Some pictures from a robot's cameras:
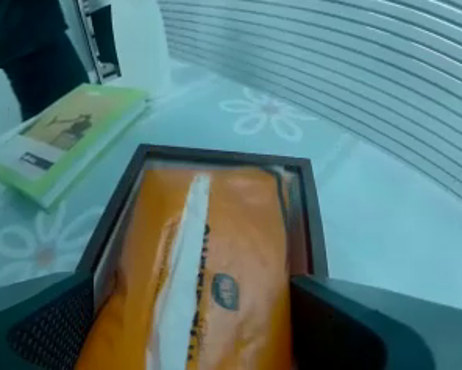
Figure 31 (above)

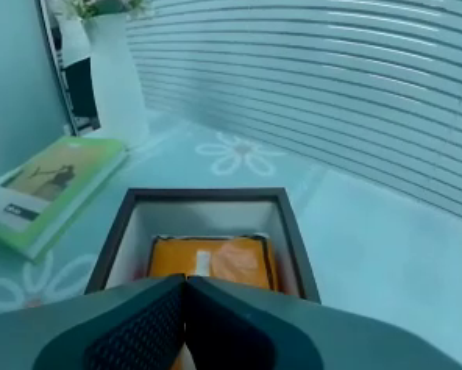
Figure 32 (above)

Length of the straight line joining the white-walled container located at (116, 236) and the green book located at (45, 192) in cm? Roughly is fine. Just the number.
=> 20
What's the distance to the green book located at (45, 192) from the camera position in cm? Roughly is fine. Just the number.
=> 26
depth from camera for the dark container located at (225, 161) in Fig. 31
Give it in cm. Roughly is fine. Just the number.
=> 18
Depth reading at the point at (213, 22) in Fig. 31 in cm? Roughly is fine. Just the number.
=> 47
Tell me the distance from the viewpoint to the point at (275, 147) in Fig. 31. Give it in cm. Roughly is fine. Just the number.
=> 32
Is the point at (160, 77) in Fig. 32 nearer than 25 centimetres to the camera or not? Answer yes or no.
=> no
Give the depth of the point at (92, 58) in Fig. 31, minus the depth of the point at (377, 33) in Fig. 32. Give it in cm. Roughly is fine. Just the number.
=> 103
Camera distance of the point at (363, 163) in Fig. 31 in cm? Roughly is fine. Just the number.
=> 31
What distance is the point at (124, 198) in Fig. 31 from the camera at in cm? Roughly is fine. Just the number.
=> 15
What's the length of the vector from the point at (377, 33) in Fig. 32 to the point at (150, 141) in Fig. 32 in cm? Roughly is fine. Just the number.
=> 43
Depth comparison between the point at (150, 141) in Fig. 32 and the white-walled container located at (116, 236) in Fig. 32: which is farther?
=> point at (150, 141) in Fig. 32
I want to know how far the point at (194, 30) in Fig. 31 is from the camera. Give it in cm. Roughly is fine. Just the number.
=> 53
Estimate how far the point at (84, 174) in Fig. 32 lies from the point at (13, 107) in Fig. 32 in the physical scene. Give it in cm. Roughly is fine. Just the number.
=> 148
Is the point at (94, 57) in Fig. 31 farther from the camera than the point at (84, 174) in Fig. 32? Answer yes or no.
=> yes
